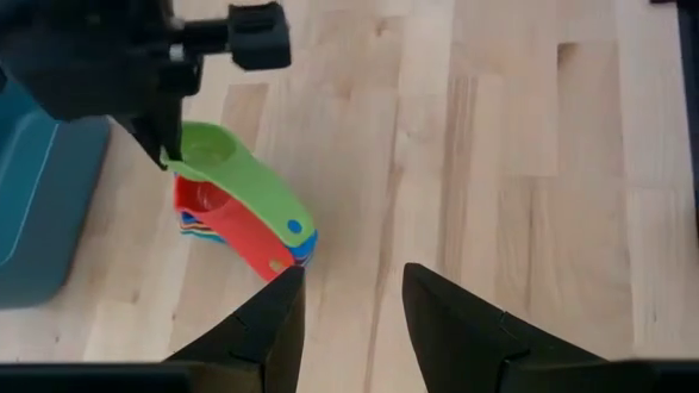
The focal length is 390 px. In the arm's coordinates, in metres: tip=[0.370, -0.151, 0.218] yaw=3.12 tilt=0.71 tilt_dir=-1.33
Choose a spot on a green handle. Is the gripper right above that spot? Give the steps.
Green handle: pixel (218, 161)
Going straight down, the gripper lands at: (392, 327)
Offset right in the image ≈ -0.108 m
Offset up in the image ≈ 0.108 m
Image right, in the arm's axes = (cos(yaw), sin(yaw)) = (cos(3.12), sin(3.12)) = (-1.000, 0.022)
Image up, in the arm's axes = (-sin(yaw), cos(yaw)) = (-0.022, -1.000)
Move = offset right × image right + offset up × image up = -0.108 × (-1.000, 0.022) + 0.108 × (-0.022, -1.000) = (0.106, -0.110) m
New position = tip + move = (0.370, -0.151) + (0.106, -0.110) = (0.476, -0.261) m
Distance to move = √(0.106² + (-0.110)²) = 0.153 m
Lined up (within 0.02 m)? 0.153 ≥ 0.02, so no
